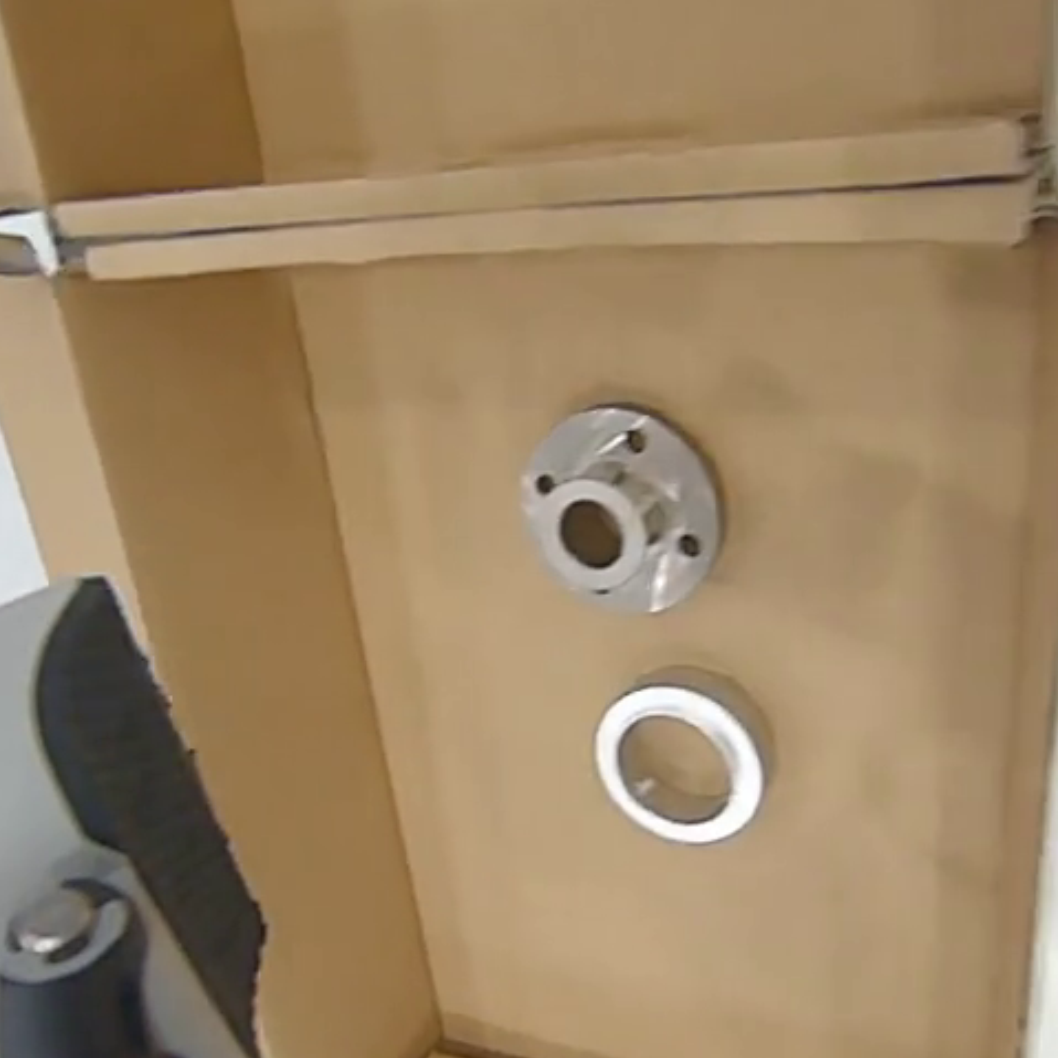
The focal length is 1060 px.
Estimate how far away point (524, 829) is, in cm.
34.2
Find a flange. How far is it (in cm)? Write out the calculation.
Pixel: (621, 509)
Endpoints: (583, 410), (665, 608)
Size in the image = √((665 - 583)² + (608 - 410)²) = 214 px
True size ≈ 5.5 cm
Depth = focal length · true size / size in the image = 1060 · 5.5 / 214 = 27.2 cm
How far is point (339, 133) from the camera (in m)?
0.27
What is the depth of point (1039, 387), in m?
0.22
